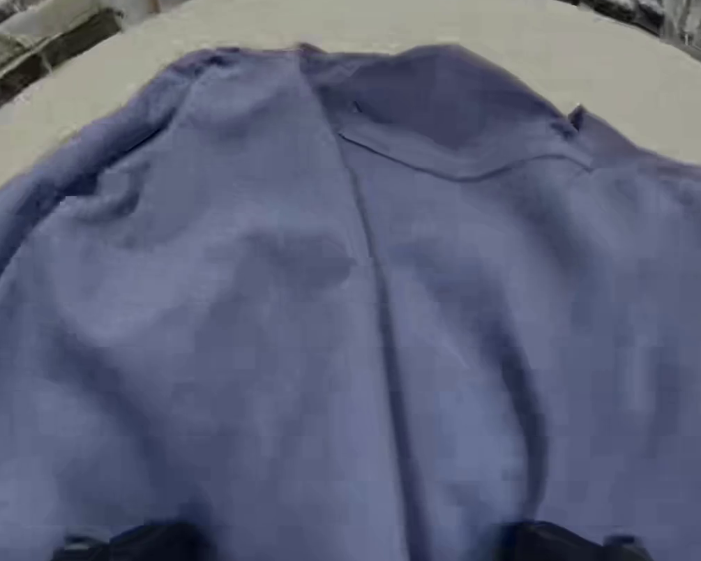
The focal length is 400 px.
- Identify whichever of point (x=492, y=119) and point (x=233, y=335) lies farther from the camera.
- point (x=492, y=119)
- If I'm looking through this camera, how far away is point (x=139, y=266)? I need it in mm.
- about 184 mm
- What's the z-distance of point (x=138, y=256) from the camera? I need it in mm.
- about 188 mm
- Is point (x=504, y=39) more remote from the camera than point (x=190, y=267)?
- yes
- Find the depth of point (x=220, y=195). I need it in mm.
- about 204 mm
